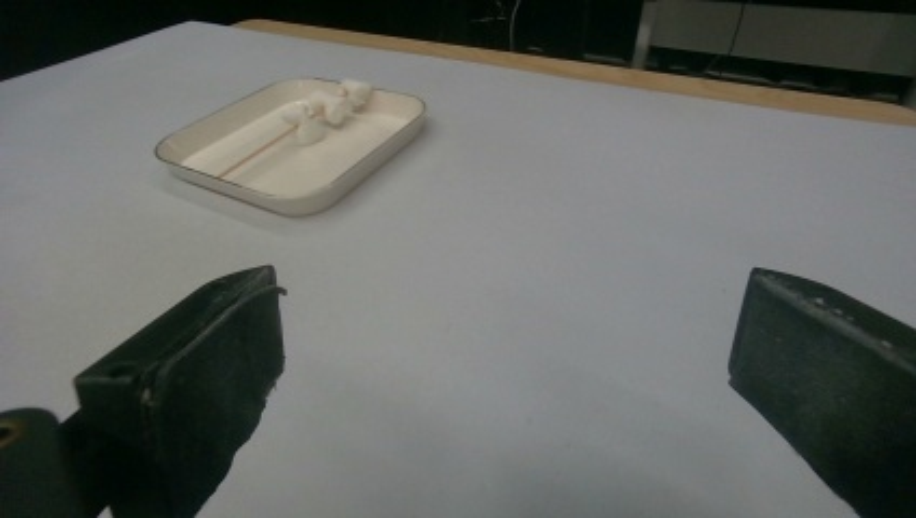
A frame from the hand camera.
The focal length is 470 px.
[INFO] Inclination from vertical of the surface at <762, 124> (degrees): 90
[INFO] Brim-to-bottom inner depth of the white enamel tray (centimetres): 1.7
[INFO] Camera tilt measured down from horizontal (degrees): 42
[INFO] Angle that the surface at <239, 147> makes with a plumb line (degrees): 89
